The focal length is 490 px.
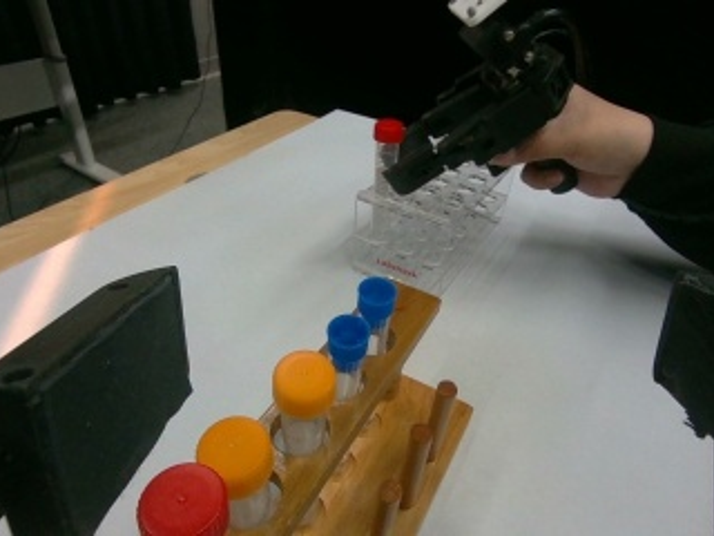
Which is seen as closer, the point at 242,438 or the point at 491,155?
the point at 242,438

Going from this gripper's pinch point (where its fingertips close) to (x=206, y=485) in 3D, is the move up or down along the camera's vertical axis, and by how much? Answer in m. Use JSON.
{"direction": "down", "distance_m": 0.047}

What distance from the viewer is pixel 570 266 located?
433 mm

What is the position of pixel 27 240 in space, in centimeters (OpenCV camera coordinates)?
(-30.4, -2.6, 45.6)

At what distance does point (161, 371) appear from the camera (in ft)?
0.271

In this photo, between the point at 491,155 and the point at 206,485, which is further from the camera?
the point at 491,155

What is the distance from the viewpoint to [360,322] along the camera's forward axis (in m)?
0.186

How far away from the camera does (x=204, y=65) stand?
2.698 metres

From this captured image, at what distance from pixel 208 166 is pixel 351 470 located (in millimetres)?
446

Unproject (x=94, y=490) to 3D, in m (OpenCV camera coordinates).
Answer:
(-0.036, 0.030, 0.067)

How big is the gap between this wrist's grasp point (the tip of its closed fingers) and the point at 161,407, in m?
0.058

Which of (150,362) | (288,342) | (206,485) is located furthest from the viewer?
(288,342)

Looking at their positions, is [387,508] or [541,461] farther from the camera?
[541,461]

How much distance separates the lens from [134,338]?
0.075 metres

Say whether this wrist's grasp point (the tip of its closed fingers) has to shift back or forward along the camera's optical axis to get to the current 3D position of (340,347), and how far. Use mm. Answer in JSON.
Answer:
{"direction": "forward", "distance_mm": 65}

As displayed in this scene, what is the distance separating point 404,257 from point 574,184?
14.3cm

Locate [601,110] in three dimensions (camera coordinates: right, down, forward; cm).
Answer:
(16.8, -10.8, 32.6)

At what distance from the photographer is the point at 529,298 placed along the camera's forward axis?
0.394m

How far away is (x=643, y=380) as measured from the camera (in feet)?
1.078

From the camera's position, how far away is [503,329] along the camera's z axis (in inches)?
14.32

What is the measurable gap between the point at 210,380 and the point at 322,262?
14.5cm

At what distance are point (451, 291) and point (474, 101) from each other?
148 millimetres

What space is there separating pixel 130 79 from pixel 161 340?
261.0cm

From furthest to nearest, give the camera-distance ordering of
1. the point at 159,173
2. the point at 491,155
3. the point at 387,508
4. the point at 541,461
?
the point at 159,173 → the point at 491,155 → the point at 541,461 → the point at 387,508

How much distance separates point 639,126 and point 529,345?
6.82 inches

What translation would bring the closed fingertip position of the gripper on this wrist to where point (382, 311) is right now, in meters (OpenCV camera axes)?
(-0.003, 0.010, 0.087)

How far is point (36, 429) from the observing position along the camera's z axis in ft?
0.189
